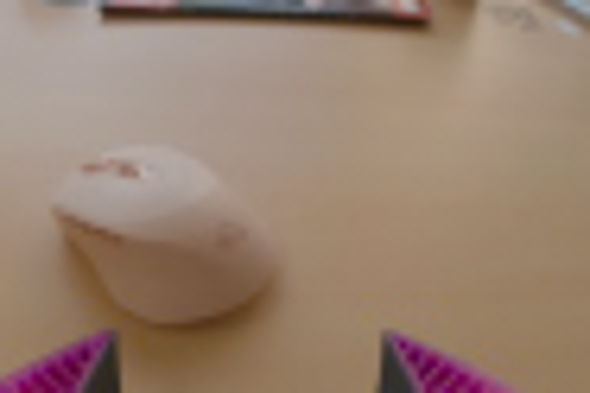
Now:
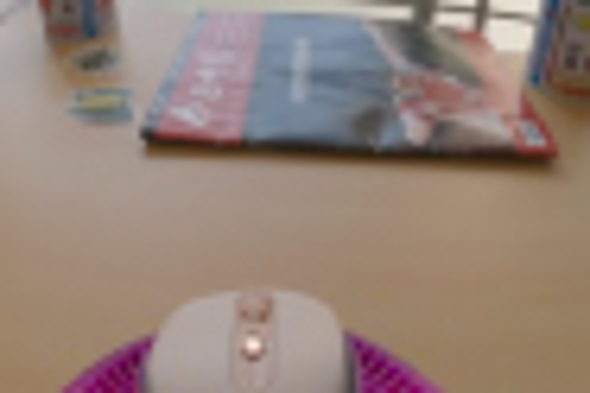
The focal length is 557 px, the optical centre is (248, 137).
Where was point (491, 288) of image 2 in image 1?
[368, 96]
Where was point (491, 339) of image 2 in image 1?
[366, 125]
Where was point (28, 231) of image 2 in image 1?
[10, 72]
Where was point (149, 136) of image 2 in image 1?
[104, 8]
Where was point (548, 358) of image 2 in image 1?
[415, 140]
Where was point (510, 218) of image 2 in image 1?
[388, 58]
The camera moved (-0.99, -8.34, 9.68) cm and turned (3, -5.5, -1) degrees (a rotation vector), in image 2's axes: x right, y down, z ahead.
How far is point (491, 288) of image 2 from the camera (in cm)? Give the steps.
Match in image 1: (368, 96)
Lens distortion: too large to triangulate
Depth by eye ≈ 25.6 cm
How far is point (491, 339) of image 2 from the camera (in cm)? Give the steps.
Match in image 1: (366, 125)
Lens distortion: too large to triangulate
Depth by eye ≈ 23.2 cm
